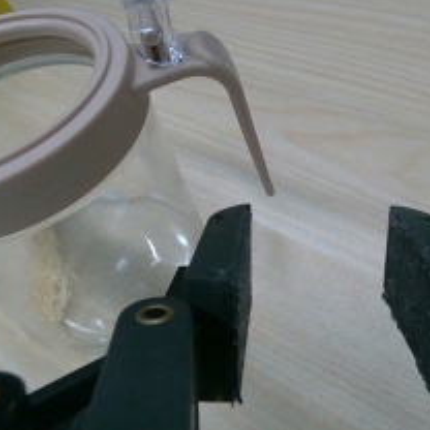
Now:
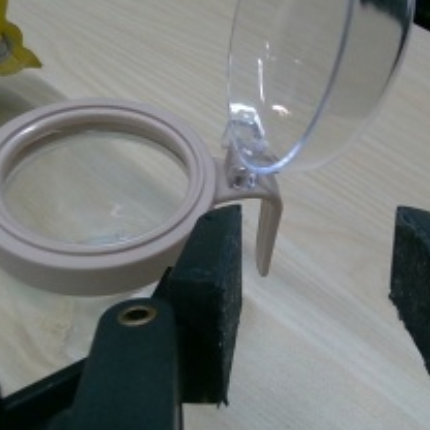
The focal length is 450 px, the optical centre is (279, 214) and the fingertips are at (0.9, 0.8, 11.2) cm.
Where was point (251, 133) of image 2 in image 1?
out of view
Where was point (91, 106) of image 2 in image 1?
out of view
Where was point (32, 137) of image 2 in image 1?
out of view
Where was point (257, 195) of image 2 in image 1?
[193, 71]
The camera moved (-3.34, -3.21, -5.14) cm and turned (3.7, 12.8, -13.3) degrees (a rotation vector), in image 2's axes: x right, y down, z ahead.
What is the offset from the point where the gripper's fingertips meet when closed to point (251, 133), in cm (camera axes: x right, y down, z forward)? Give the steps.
Match in image 1: out of view, so can't triangulate
Estimated depth ≈ 16.0 cm
Right of the camera = (x - centre x) · depth / focal length = (251 - 279) · 16.0 / 450 = -1.0 cm
Down from the camera = (y - centre y) · depth / focal length = (133 - 214) · 16.0 / 450 = -2.9 cm
From the fingertips = (right, down, depth) - fingertips = (-1.0, -2.9, 16.0) - (0.9, 0.8, 11.2) = (-1.9, -3.7, 4.8) cm
If I closed now, would that point be between the fingertips? no
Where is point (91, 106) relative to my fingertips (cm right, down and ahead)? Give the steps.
Match in image 1: out of view, so can't triangulate
Estimated depth ≈ 17.2 cm
Right of the camera = (x - centre x) · depth / focal length = (91 - 279) · 17.2 / 450 = -7.2 cm
Down from the camera = (y - centre y) · depth / focal length = (106 - 214) · 17.2 / 450 = -4.1 cm
From the fingertips = (right, down, depth) - fingertips = (-7.2, -4.1, 17.2) - (0.9, 0.8, 11.2) = (-8.1, -4.9, 6.0) cm
If I closed now, would that point be between the fingertips? no
